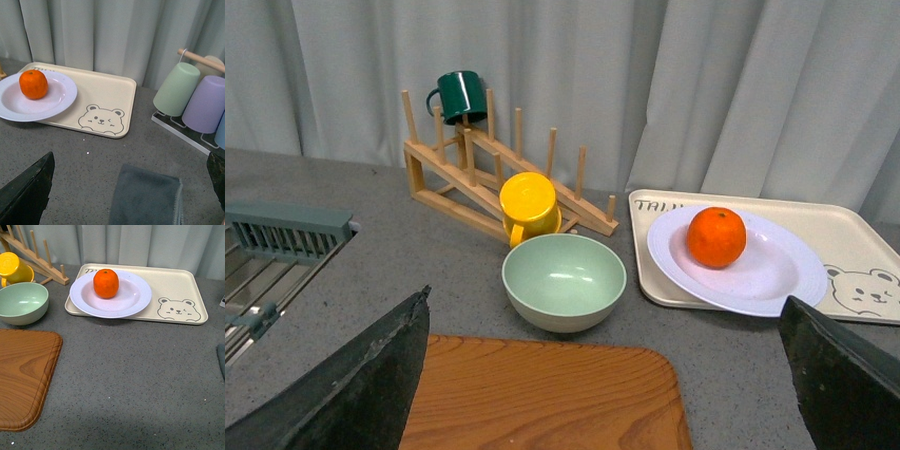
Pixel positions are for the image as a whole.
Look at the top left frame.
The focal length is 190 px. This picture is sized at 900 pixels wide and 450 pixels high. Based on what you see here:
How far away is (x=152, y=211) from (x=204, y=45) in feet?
1.568

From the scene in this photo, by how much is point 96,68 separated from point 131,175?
1.342ft

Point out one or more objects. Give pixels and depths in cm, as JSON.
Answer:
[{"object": "orange", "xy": [33, 84], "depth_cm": 47.9}, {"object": "plate", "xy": [8, 105], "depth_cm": 47.4}]

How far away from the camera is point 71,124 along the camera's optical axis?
18.11 inches

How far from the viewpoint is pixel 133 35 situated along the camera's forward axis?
0.530m

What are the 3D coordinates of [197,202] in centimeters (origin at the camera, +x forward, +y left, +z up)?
(33.9, -15.7, -16.6)

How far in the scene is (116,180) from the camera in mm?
360

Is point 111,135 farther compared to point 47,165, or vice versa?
point 111,135

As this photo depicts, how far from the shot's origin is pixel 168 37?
535mm

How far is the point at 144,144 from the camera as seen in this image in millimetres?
434

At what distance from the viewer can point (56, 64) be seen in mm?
671

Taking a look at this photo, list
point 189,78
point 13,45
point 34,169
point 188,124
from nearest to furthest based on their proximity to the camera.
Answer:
point 34,169
point 189,78
point 188,124
point 13,45

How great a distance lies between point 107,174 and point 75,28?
42.4 cm

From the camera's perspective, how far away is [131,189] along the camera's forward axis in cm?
34.0

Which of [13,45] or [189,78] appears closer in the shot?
[189,78]

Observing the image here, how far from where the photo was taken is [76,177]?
1.174ft

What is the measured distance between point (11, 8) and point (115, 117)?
456 mm

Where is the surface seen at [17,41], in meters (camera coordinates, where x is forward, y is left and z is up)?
(0.626, 0.319, 0.241)
